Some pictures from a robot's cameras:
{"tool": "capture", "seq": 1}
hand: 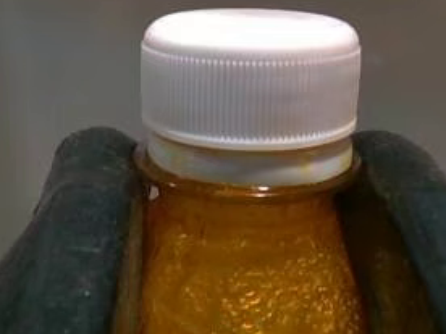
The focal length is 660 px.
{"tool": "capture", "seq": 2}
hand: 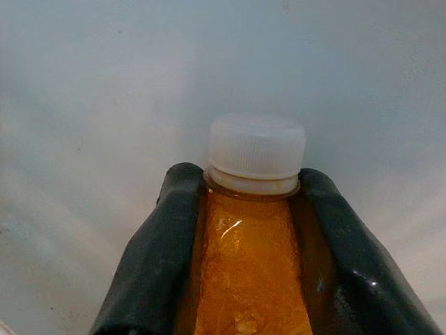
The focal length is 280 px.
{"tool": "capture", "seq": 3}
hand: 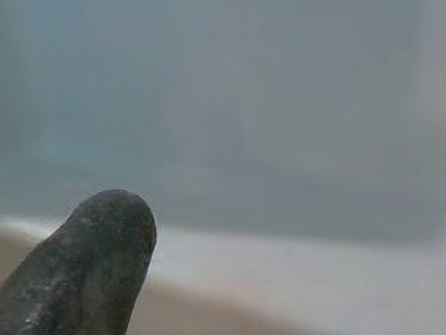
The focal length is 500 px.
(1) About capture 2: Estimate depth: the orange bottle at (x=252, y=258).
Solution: roughly 0.079 meters
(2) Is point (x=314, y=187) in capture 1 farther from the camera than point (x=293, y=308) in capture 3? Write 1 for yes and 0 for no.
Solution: 0
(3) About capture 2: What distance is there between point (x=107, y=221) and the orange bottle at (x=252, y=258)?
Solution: roughly 0.069 meters
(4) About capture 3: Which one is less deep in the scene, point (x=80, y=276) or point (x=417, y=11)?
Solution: point (x=80, y=276)
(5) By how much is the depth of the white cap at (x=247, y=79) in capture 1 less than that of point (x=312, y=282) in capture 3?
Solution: 0.092 meters
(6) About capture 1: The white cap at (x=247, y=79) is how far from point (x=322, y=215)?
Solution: roughly 0.021 meters
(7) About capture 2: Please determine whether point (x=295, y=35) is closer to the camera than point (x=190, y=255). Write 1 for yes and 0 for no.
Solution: 0
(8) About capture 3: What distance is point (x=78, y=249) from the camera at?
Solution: roughly 0.073 meters
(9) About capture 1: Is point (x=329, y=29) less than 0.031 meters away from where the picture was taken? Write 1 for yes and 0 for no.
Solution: 0
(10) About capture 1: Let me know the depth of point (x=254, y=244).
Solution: roughly 0.080 meters
